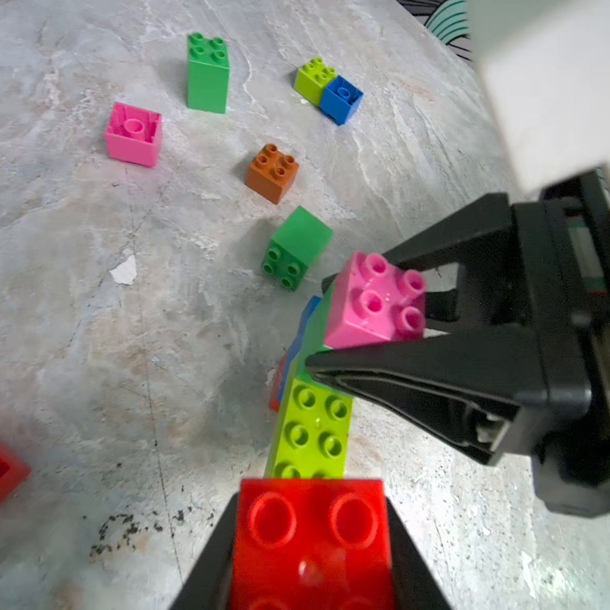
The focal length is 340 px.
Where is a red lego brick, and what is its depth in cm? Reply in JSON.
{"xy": [310, 532], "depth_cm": 6.9}
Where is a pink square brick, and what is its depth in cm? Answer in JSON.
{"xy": [378, 293], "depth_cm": 11.9}
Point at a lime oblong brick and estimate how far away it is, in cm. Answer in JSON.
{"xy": [314, 74], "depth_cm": 35.0}
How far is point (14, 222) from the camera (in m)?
0.216
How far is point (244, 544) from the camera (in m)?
0.068
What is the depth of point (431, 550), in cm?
20.6
